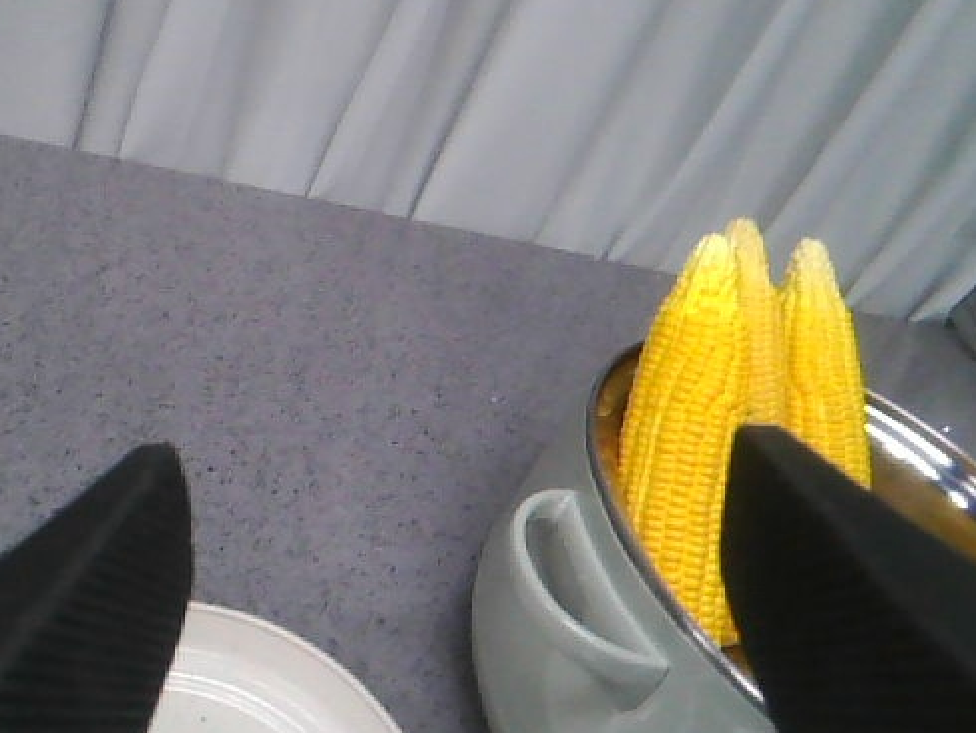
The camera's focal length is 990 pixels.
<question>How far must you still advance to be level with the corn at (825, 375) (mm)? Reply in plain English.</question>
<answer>In the pointing direction, the distance still to close between the jaws and the corn at (825, 375) is 285 mm.</answer>
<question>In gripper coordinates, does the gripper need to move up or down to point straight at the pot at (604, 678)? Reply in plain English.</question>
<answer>In the gripper's frame, the vertical direction toward the pot at (604, 678) is down.</answer>
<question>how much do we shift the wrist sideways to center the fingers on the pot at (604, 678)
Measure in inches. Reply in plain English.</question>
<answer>The left/right gap between the gripper fingers and the pot at (604, 678) measures 2 in right.</answer>
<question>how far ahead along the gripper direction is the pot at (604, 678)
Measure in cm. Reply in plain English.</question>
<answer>Counting only the direction the gripper points, the pot at (604, 678) is ahead of the jaw tips by 15 cm.</answer>
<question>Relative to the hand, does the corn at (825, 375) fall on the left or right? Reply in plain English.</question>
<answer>With the gripper as reference, the corn at (825, 375) sits to the right.</answer>
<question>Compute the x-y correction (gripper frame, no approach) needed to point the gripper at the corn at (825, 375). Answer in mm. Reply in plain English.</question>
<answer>The in-plane displacement from the gripper axis to the corn at (825, 375) amounts to 168 mm right and 140 mm down.</answer>
